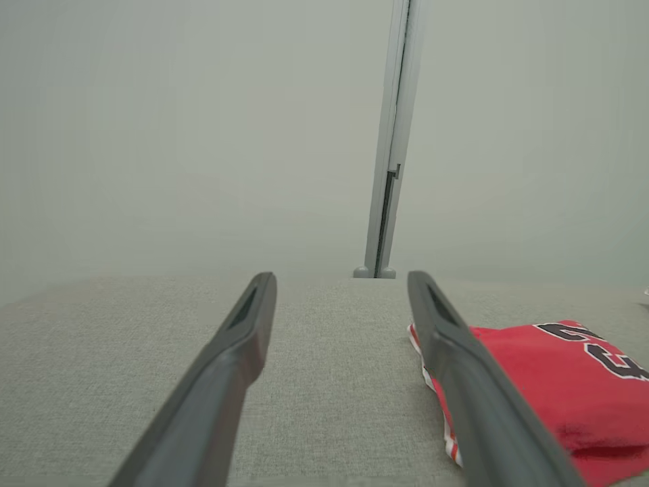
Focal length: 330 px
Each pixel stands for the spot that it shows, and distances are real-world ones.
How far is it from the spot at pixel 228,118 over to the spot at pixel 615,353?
Approximately 73.8cm.
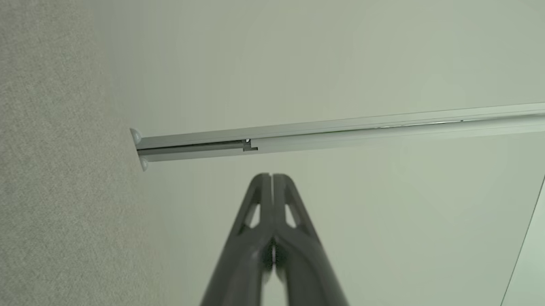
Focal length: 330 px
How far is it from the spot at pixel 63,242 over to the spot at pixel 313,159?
Approximately 62.3cm.
